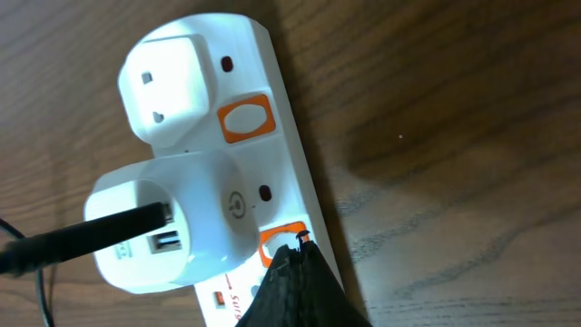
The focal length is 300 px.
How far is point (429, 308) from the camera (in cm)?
12.5
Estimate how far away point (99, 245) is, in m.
0.078
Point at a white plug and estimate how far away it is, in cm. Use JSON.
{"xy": [204, 243], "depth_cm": 9.4}
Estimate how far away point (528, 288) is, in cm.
11.0
